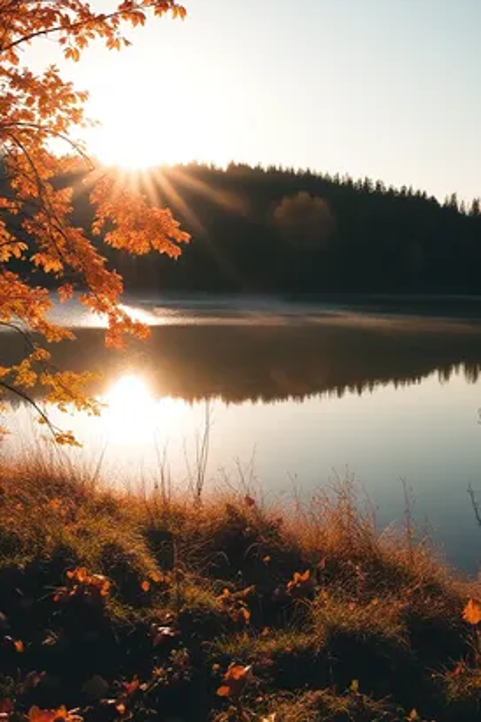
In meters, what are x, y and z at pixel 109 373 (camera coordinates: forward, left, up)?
(32.03, 6.27, -0.57)

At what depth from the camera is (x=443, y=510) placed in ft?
43.1

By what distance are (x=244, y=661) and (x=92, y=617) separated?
1.05m

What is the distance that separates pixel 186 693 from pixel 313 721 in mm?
749

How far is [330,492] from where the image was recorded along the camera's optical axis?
1422 centimetres

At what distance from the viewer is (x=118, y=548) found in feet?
18.3

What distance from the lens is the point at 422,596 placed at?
550cm

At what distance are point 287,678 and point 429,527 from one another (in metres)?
7.58

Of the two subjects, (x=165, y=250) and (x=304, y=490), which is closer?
(x=165, y=250)

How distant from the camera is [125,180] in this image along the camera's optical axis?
8.07m

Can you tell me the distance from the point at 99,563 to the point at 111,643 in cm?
96

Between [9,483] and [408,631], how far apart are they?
4226mm

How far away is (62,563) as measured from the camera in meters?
5.22

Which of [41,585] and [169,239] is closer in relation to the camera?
[41,585]

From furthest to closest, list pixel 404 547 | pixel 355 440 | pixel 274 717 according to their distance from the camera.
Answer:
1. pixel 355 440
2. pixel 404 547
3. pixel 274 717

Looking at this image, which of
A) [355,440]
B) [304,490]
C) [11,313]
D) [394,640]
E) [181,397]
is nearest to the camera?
[394,640]

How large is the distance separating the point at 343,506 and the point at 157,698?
152 inches

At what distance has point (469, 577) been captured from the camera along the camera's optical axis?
9295 millimetres

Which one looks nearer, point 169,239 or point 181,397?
point 169,239

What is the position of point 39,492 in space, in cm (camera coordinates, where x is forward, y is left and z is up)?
(677, 203, -133)

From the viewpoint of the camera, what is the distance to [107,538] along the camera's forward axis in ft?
18.5

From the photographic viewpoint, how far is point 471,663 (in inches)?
186

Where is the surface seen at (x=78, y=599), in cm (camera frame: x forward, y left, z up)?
(459, 110, -161)
